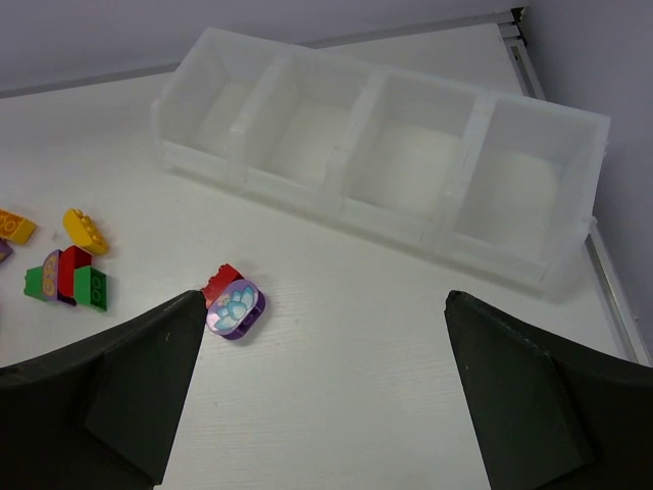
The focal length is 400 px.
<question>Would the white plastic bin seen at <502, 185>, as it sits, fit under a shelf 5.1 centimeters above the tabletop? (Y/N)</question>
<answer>N</answer>
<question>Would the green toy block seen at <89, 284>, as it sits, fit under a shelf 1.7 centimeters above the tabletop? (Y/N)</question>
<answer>N</answer>
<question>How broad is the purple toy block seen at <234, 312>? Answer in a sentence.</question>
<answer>I'd estimate 6.1 centimeters.</answer>
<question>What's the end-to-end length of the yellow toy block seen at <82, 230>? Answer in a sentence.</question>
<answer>It measures roughly 6.6 centimeters.</answer>
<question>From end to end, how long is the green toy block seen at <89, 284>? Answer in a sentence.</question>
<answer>My estimate is 4.5 centimeters.</answer>
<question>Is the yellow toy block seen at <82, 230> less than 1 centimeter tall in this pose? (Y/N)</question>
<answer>N</answer>
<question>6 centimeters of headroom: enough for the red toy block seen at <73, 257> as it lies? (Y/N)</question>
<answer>Y</answer>
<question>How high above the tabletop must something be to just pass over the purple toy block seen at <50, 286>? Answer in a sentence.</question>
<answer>Its top is 3.0 centimeters up.</answer>
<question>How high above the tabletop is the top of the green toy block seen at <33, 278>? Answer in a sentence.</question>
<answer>Its top is 3.0 centimeters up.</answer>
